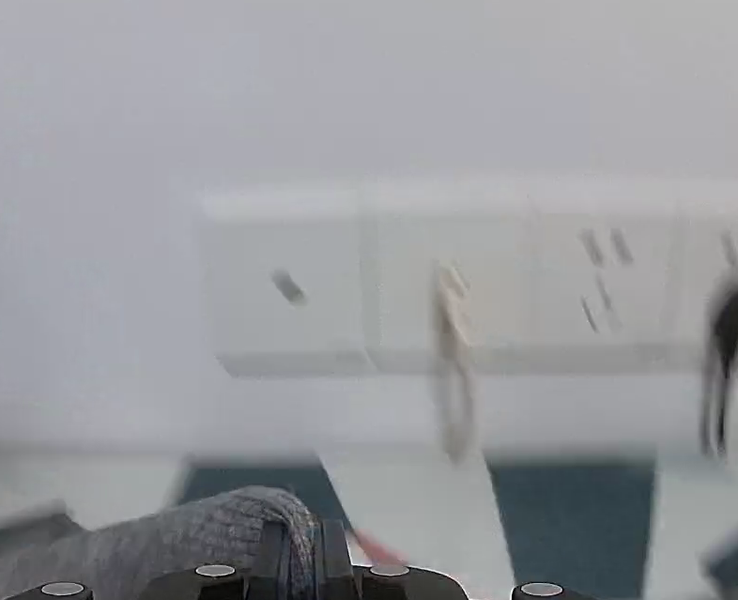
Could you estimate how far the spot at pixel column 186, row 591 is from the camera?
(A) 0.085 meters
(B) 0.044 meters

(A)

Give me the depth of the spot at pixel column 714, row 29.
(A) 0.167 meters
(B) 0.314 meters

(B)

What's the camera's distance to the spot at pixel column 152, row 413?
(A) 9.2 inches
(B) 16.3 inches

(B)

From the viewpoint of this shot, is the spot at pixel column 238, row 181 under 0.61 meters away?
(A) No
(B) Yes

(B)

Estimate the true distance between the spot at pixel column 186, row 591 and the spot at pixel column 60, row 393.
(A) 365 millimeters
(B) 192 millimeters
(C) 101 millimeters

(A)

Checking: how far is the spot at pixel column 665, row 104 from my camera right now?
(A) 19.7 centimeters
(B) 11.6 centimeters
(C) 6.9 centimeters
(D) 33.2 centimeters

(D)

